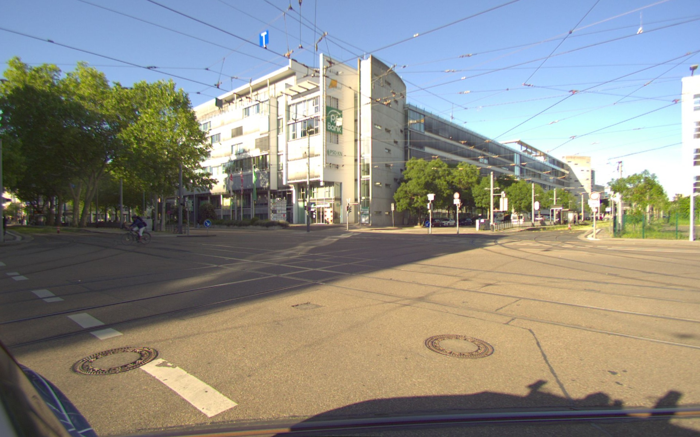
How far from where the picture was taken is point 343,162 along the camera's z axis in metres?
57.4

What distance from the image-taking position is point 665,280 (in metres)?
8.42

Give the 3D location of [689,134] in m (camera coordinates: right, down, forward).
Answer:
(59.69, -13.90, 62.96)

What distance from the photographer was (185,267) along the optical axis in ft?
34.9

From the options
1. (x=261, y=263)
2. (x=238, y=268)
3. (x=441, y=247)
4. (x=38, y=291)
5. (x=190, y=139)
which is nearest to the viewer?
(x=38, y=291)

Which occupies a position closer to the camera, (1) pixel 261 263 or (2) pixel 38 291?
(2) pixel 38 291

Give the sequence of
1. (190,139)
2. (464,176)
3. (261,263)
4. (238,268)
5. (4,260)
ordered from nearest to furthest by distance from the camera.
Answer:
(238,268)
(261,263)
(4,260)
(190,139)
(464,176)

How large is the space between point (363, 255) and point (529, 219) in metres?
47.0

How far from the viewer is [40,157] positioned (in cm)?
4493

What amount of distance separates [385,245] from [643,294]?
12.6 meters

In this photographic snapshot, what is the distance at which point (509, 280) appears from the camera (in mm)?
8290

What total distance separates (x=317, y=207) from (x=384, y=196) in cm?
1173

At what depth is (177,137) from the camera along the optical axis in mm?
35366

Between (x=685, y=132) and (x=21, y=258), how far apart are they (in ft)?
290

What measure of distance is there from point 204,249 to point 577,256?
1565 centimetres

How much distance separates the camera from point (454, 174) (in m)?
64.2

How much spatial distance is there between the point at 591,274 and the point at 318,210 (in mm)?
53430

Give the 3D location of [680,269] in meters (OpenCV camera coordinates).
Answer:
(9.33, 1.41, 10.11)

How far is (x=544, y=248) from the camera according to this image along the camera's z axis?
665 inches

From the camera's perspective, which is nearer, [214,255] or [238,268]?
[238,268]

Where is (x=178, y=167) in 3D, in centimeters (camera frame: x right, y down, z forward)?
(-1815, -527, 3973)

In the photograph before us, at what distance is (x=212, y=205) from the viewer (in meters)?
65.3

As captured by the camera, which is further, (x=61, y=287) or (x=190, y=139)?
(x=190, y=139)
